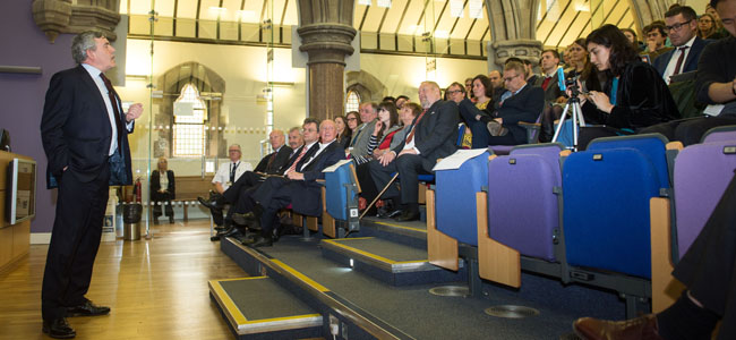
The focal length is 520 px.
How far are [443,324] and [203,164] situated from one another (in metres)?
6.88

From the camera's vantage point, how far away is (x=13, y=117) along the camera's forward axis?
6695 mm

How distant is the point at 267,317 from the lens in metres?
2.61

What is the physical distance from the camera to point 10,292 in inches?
143

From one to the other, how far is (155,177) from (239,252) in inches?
160

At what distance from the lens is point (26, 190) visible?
17.1ft

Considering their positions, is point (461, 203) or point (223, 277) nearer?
point (461, 203)

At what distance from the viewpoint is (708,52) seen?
2.42 metres

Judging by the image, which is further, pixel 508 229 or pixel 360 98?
pixel 360 98

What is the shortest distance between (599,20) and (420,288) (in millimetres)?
5523

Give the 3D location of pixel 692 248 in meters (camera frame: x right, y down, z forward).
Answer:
(0.77, 0.19, 1.23)

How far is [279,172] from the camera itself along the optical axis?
595 centimetres

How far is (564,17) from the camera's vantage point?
1041 centimetres

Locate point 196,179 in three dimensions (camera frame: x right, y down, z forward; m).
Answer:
(-2.84, 0.16, 8.57)

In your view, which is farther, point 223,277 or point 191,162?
point 191,162

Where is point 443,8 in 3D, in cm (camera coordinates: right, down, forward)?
(141, -301, 966)

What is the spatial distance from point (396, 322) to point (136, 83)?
6.62 meters

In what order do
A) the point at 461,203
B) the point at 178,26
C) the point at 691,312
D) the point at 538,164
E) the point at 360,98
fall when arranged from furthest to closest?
the point at 360,98 > the point at 178,26 > the point at 461,203 > the point at 538,164 > the point at 691,312

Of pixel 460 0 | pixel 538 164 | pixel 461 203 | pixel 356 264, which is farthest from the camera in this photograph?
pixel 460 0

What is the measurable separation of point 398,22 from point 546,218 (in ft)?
43.1

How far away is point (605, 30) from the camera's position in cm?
254

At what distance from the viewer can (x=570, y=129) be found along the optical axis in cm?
351

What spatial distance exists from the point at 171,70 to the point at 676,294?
728cm
